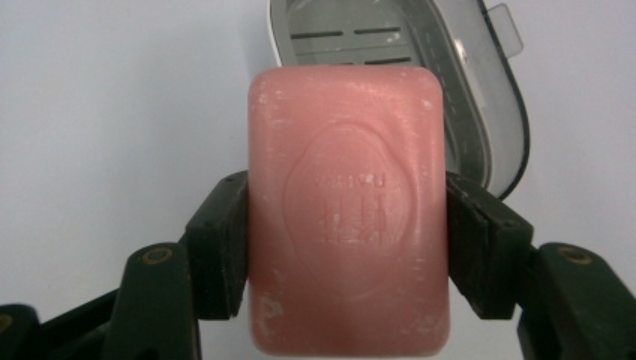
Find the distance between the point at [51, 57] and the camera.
18.3 cm.
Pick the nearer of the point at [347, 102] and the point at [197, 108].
The point at [347, 102].
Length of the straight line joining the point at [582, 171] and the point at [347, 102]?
17.5 cm.
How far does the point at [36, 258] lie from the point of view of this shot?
16.3 cm.
